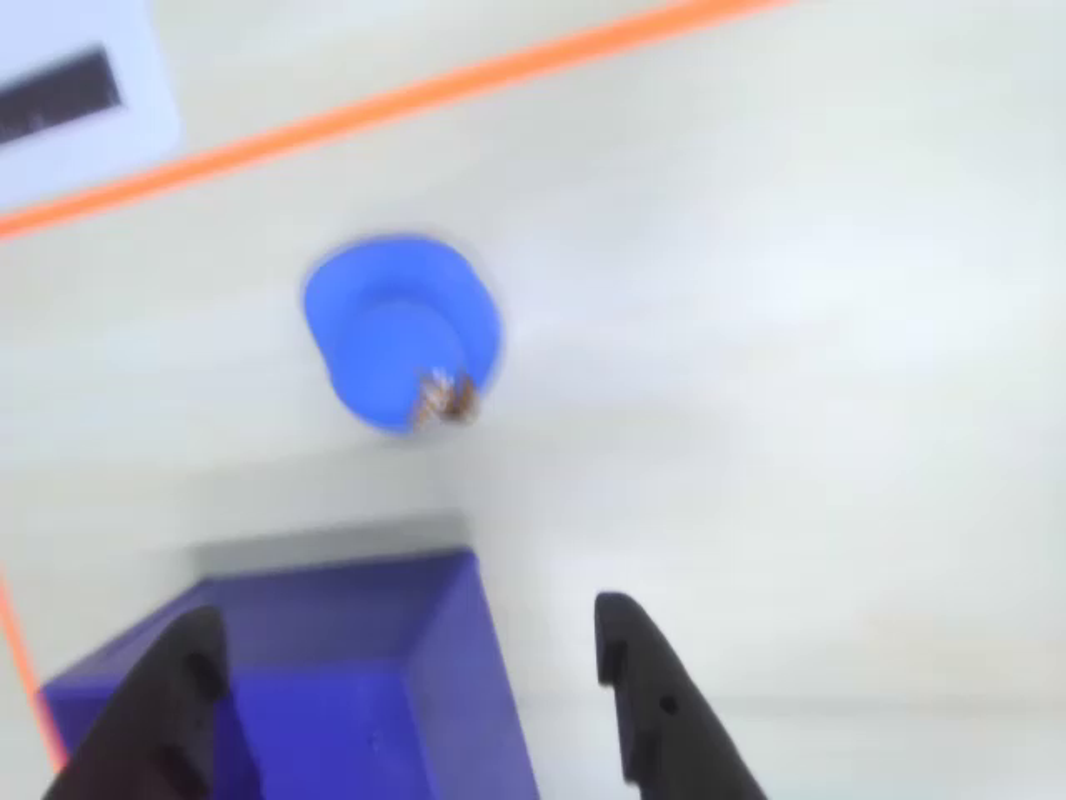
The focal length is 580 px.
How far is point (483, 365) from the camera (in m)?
0.23
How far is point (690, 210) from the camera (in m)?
0.22
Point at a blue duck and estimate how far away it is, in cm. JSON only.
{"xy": [400, 332], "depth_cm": 22.8}
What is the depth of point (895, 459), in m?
0.21
